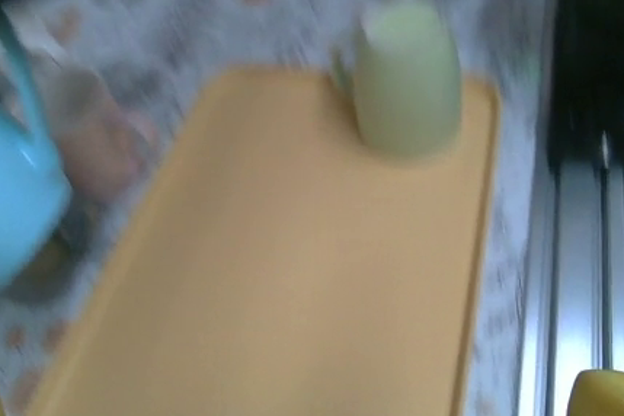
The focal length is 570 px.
For a robot that picked up the handle at pixel (42,154), which way would it carry it to reach the yellow tray at pixel (256,380), left or right in the frame?

right

Would you say the mug at pixel (402,83) is to the right of my fingertips? (Y/N)

Y

Relative to the photo, should the mug at pixel (402,83) be pushed down or up so it arrives at the handle at pixel (42,154)?

down

Which way does the mug at pixel (402,83) have to go in the picture to reach the yellow tray at pixel (256,380)? Up or down?

down

Which is it for the handle at pixel (42,154) to reach the yellow tray at pixel (256,380): farther from the camera, or closer to it?

farther

